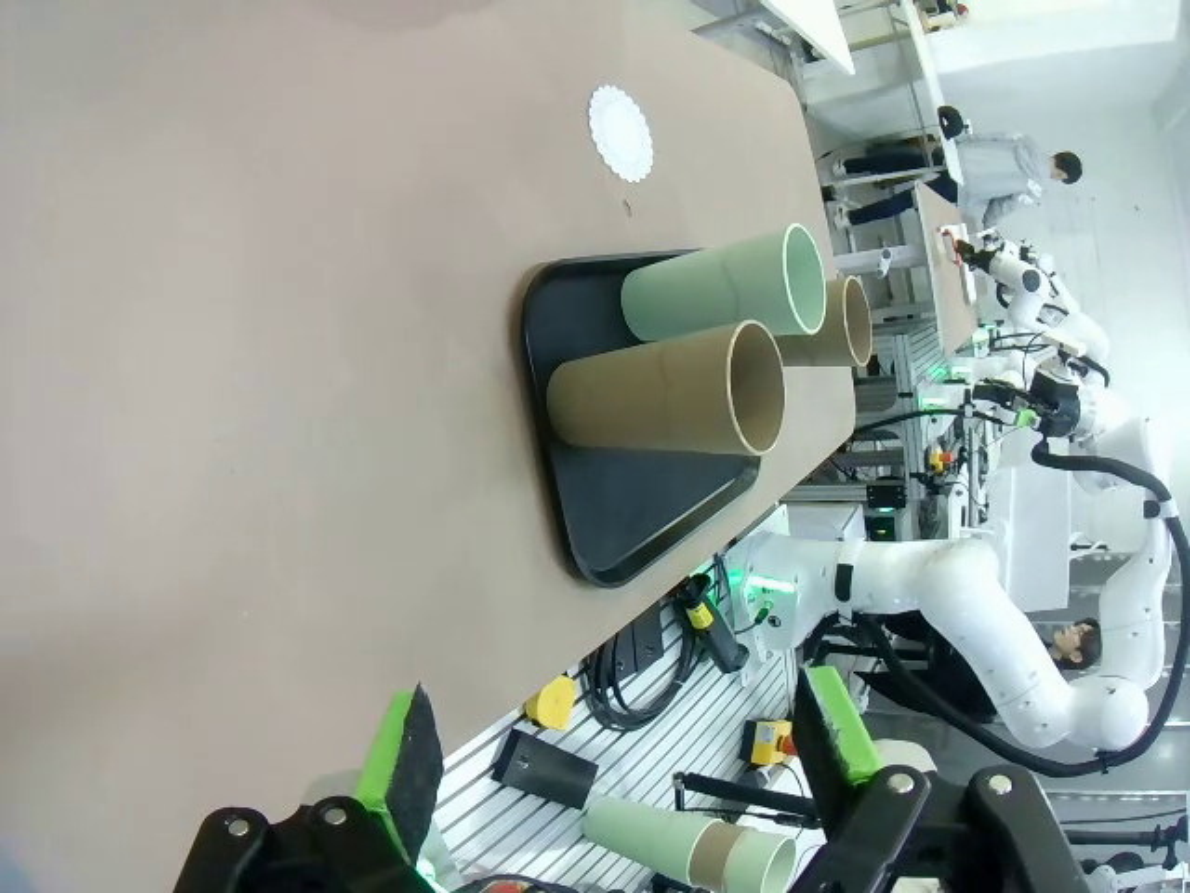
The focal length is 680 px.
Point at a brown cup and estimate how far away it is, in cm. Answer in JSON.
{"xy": [703, 391], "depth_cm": 39.9}
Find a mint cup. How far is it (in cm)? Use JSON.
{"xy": [766, 279], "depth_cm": 47.2}
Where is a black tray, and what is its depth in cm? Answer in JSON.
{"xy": [625, 503], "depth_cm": 57.2}
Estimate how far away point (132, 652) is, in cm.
26.8
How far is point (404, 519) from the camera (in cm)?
40.2
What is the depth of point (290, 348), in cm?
34.6
